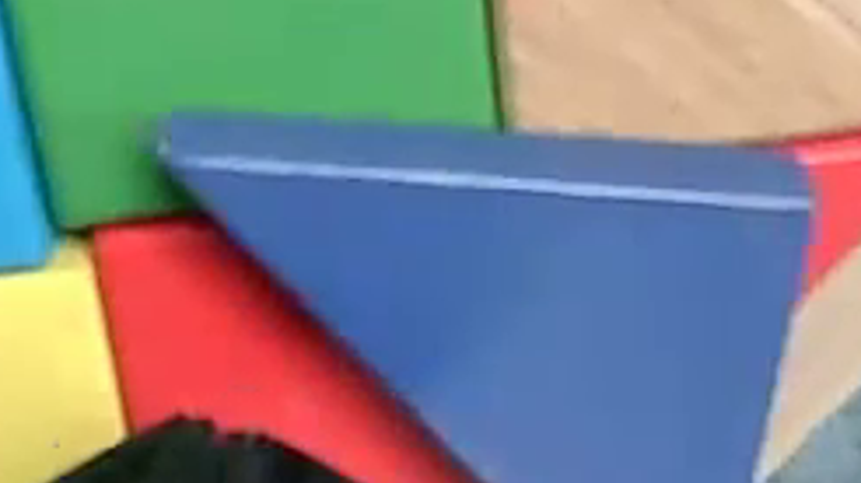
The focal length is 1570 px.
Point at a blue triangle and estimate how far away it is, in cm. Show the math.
Pixel: (575, 306)
Endpoints: (420, 419), (692, 147)
Span in pixels = sqrt((692 - 420)**2 + (419 - 147)**2) = 385 px
Physical span ~ 2.9 cm
Distance from the camera = focal length * physical span / span in pixels = 1570 * 2.9 / 385 = 11.8 cm
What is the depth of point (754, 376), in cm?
12.0
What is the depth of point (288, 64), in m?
0.117
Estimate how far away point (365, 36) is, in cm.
11.6
